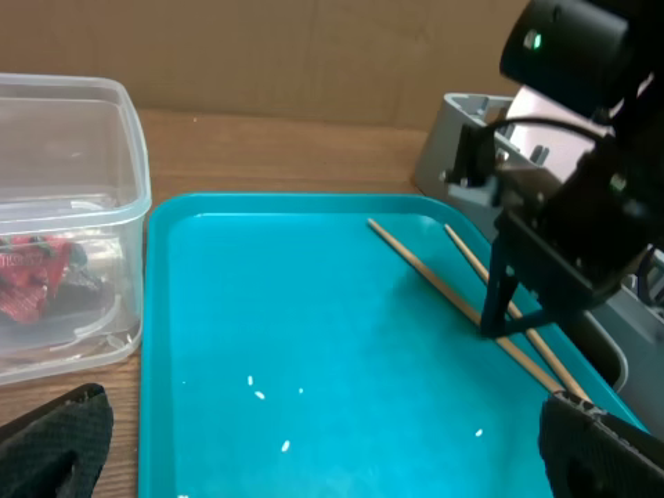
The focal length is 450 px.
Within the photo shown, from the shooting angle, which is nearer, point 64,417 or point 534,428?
point 64,417

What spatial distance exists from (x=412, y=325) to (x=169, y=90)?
414mm

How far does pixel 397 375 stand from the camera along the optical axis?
0.296m

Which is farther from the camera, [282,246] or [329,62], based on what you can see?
[329,62]

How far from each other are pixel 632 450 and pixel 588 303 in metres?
0.184

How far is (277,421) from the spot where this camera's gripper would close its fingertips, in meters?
0.174

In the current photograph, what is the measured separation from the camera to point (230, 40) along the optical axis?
52.5cm

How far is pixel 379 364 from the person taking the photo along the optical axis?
0.301 m

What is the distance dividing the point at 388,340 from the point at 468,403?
0.066m

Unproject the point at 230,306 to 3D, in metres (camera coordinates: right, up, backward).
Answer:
(-0.072, -0.040, -0.316)

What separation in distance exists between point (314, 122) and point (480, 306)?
0.355 meters

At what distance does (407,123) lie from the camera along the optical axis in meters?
0.656

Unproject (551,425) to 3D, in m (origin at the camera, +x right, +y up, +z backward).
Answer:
(0.045, -0.036, -0.092)

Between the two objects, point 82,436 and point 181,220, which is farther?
point 181,220

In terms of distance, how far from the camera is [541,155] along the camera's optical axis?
16.60 inches

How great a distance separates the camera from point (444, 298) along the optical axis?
36.9 centimetres

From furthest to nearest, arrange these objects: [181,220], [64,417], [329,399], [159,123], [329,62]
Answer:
[329,62], [159,123], [181,220], [329,399], [64,417]

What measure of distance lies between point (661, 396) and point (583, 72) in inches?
8.67

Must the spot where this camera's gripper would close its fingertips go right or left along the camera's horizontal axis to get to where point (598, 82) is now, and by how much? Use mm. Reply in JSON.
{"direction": "right", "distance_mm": 123}

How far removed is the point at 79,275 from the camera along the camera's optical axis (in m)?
0.228

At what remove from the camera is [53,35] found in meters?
0.478

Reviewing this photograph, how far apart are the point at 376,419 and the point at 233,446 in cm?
8.5

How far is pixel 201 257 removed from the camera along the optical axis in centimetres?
34.9

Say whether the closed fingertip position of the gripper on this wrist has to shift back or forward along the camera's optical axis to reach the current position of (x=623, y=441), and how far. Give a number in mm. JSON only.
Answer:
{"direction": "back", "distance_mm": 24}

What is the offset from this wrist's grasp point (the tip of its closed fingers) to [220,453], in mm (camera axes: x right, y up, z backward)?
(-56, -73, -139)

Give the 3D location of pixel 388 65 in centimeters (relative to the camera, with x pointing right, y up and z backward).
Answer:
(7.4, 24.2, -59.3)

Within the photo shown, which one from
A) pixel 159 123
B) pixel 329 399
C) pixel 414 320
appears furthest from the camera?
pixel 159 123
